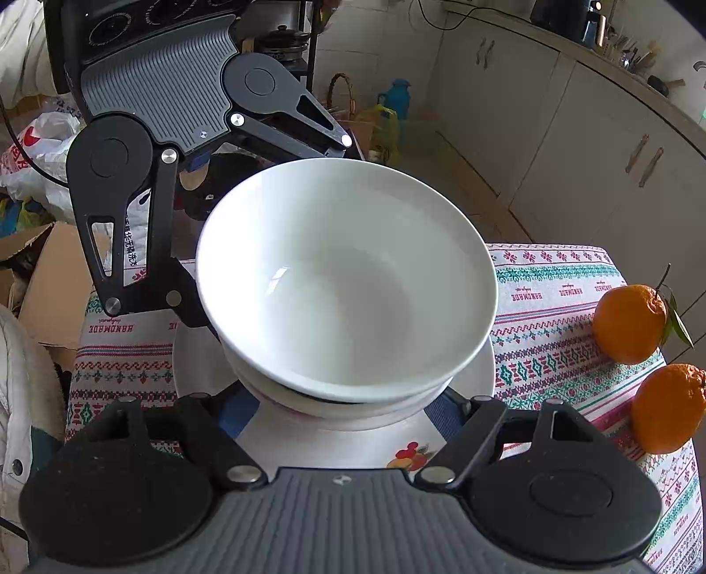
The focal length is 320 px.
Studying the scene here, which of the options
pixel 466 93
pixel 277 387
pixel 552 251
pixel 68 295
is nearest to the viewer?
pixel 277 387

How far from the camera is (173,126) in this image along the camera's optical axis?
0.118 meters

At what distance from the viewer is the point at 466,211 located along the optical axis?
1282mm

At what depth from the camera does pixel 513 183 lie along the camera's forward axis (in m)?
1.097

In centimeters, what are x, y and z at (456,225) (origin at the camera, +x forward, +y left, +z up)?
(13.0, -4.8, 3.2)

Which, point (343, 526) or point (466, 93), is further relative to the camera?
point (466, 93)

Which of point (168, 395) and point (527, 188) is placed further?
point (527, 188)

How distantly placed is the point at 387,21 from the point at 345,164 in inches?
63.29

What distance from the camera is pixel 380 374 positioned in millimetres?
123

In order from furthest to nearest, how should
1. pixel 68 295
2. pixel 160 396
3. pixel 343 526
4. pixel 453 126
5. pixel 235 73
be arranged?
pixel 453 126
pixel 68 295
pixel 160 396
pixel 235 73
pixel 343 526

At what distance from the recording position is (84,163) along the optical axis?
0.311ft

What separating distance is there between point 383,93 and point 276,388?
63.01 inches

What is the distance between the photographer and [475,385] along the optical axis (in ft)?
0.524

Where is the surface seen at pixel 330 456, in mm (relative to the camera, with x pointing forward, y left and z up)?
(154, 5, -77)

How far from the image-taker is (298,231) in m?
0.140

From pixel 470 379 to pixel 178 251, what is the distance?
936mm

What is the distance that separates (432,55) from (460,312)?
1790mm

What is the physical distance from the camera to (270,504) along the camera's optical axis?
0.156 feet

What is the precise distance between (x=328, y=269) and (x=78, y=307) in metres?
0.629

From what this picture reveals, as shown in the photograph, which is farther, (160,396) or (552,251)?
(552,251)

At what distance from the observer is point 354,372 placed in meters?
0.125

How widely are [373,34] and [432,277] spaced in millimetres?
1631

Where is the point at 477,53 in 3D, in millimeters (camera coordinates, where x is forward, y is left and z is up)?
(1034, -591, 1087)
